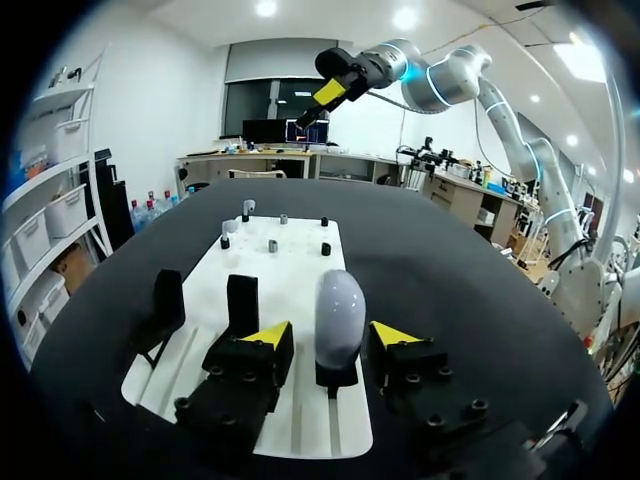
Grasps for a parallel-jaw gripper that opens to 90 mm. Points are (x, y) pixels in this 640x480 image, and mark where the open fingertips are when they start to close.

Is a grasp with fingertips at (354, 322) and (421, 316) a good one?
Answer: No

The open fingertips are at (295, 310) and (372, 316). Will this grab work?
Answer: Yes

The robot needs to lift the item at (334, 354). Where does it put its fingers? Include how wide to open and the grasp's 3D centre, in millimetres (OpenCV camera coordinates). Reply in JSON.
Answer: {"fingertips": [[292, 338], [377, 339]], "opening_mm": 45, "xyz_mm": [3, 50, 101]}

